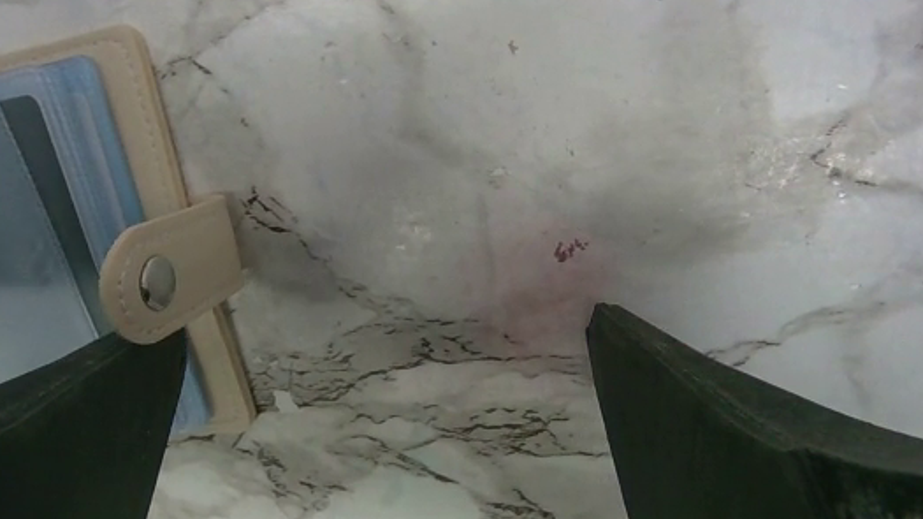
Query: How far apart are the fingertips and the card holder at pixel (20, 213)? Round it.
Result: Straight-line range from the fingertips to the card holder: 9cm.
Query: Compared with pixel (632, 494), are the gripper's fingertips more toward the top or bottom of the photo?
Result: The gripper's fingertips are closer to the top edge than pixel (632, 494).
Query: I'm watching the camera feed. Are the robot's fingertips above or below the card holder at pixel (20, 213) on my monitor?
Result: In the picture, the robot's fingertips are below the card holder at pixel (20, 213).
